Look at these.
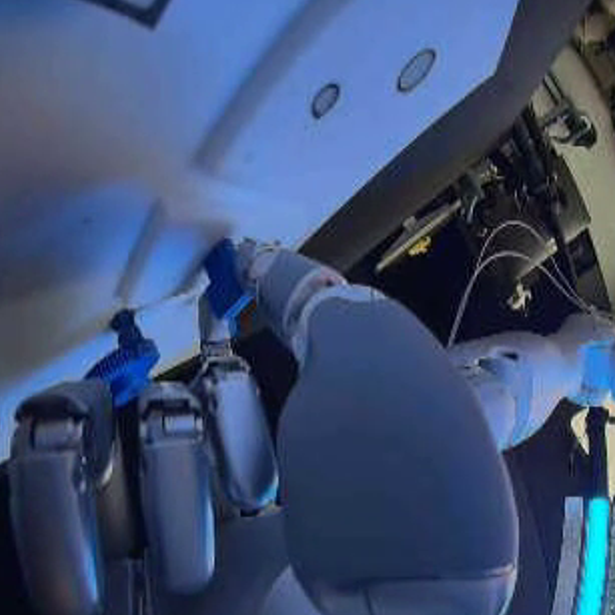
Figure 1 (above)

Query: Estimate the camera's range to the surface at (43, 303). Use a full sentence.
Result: The estimated depth of the surface at (43, 303) from the camera is 7.0 cm.
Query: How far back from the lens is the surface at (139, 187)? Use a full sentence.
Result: The distance from the camera to the surface at (139, 187) is 7.3 cm.
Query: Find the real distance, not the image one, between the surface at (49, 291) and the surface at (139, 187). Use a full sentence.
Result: In the real scene, the surface at (49, 291) and the surface at (139, 187) are separated by 4.7 cm, point to point.
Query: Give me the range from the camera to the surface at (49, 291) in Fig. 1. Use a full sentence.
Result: The z-distance from the camera to the surface at (49, 291) in Fig. 1 is 6.9 cm.
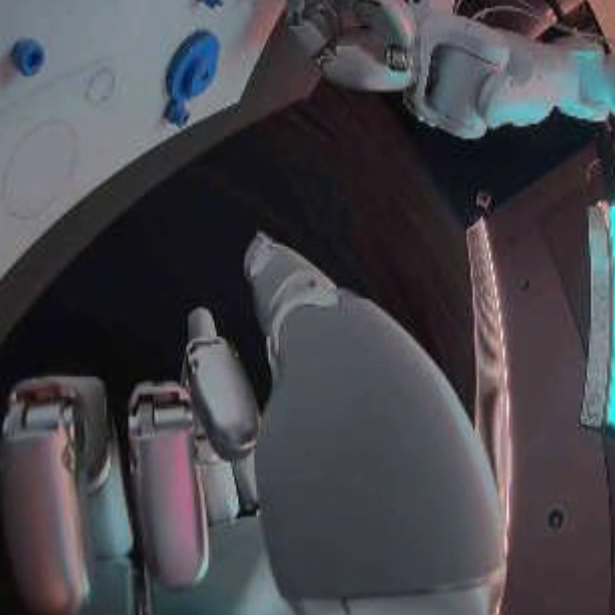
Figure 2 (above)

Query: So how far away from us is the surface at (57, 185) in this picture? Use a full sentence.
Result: Looking through the camera, the surface at (57, 185) is about 14.6 cm away.
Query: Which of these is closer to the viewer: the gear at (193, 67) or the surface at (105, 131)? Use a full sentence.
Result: Checking the gear at (193, 67) against the surface at (105, 131), the one with less depth is the surface at (105, 131).
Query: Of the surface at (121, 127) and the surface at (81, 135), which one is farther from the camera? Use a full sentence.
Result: Given the surface at (81, 135) and the surface at (121, 127), the farther one from the lens is the surface at (121, 127).
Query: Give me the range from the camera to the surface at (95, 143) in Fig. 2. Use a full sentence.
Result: The range from the camera to the surface at (95, 143) in Fig. 2 is 16.3 cm.
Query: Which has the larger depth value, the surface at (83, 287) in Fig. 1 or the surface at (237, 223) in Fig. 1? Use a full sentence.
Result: Of the surface at (83, 287) in Fig. 1 and the surface at (237, 223) in Fig. 1, the camera is farther from the surface at (237, 223) in Fig. 1.
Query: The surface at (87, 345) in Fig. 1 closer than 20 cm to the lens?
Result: Yes.
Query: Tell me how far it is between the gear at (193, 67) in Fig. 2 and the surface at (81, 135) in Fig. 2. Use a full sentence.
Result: distance from the gear at (193, 67) in Fig. 2 to the surface at (81, 135) in Fig. 2 is roughly 10.9 cm
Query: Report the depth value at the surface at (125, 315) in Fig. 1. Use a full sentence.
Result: The camera is separated from the surface at (125, 315) in Fig. 1 by 12.1 cm.
